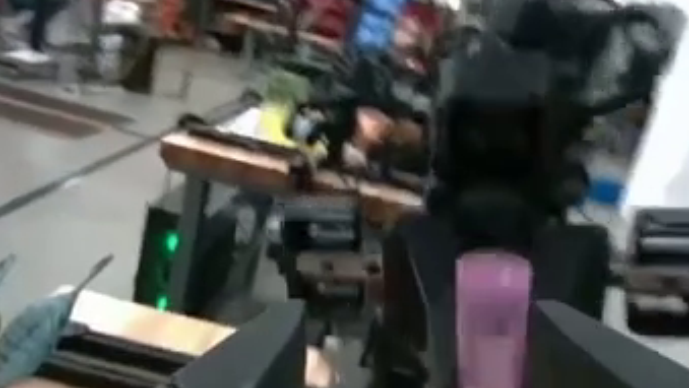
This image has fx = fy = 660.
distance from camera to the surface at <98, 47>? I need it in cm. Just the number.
527.8
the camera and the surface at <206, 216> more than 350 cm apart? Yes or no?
no
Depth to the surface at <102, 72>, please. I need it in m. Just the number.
5.328
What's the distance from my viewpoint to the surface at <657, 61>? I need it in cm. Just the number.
31.0
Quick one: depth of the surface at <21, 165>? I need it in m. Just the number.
3.674
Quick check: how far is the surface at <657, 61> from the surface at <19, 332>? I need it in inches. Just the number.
15.9
